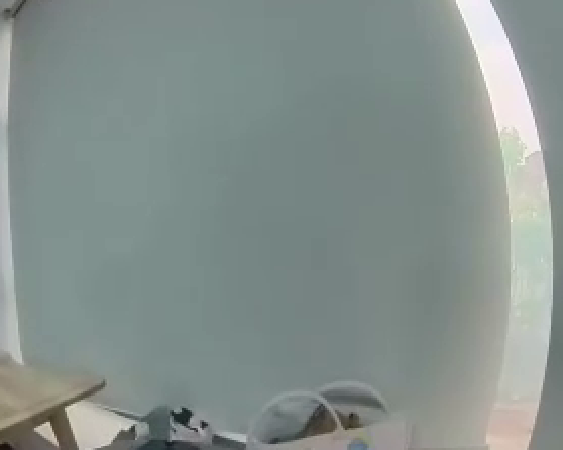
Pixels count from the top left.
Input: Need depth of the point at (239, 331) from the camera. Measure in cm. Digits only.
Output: 73.5
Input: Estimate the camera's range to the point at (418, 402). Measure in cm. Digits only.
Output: 61.8
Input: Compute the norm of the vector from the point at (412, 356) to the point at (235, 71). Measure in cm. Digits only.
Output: 75.4
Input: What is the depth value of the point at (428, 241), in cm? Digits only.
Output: 62.5
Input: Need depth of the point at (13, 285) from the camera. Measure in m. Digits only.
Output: 1.029
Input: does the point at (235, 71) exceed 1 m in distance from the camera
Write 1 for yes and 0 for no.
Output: 0
